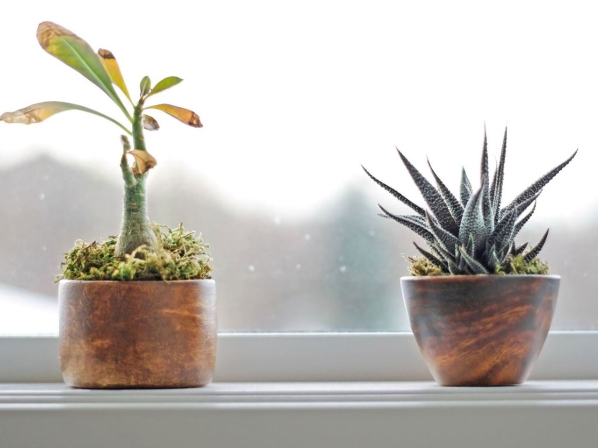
the swollen caudex stem at pixel column 135, row 196 camera distance = 694 millimetres
camera depth of the succulent plant at pixel column 471, row 219 = 677 millimetres
distance camera to the round wooden planter at pixel column 138, row 332 = 660 millimetres
farther from camera (point column 341, row 231 vs the potted plant at pixel column 476, row 279) = point column 341, row 231
Euclidean distance the round wooden planter at pixel column 138, row 332 to the potted plant at pixel column 476, row 279 = 192 millimetres
point column 62, row 204 camera distance = 819 millimetres
camera-to-point column 352, row 86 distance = 817 millimetres
distance camera to point column 236, row 27 = 819 millimetres
